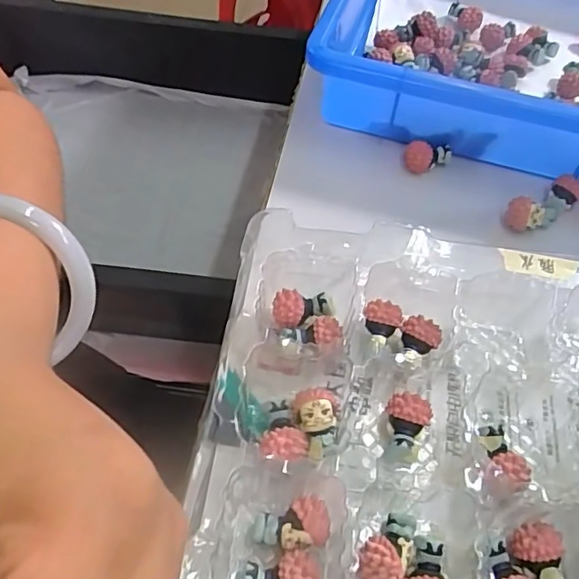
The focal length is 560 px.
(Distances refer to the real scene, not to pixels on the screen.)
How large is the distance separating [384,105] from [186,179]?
0.446m

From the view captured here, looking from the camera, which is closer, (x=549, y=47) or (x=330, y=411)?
(x=330, y=411)

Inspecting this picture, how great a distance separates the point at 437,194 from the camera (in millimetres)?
348

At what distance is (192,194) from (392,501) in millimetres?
568

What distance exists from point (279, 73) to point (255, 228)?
55.5 centimetres

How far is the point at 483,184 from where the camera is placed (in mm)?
351

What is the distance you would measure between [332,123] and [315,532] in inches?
10.16

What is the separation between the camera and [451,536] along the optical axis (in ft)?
0.767

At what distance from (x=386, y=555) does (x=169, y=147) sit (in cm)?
63.9

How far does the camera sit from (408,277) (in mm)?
302

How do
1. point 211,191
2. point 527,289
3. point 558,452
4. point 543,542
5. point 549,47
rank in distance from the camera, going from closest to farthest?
point 543,542, point 558,452, point 527,289, point 549,47, point 211,191

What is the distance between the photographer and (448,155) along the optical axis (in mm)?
351

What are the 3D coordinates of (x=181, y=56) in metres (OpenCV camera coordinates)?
(-0.148, -0.321, 0.755)

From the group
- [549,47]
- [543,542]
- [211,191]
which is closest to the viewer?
[543,542]

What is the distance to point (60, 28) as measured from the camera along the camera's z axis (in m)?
0.738

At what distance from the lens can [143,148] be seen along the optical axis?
749 mm

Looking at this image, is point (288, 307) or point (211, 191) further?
point (211, 191)

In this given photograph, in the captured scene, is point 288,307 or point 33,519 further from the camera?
point 288,307

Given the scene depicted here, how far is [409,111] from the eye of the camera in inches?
13.21

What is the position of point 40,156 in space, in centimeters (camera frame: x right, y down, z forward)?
(-11.1, -6.0, 25.4)

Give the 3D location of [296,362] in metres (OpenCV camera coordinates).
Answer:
(0.003, 0.035, 0.273)

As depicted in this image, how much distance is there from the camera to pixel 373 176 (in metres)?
0.350

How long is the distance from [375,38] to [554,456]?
0.318m
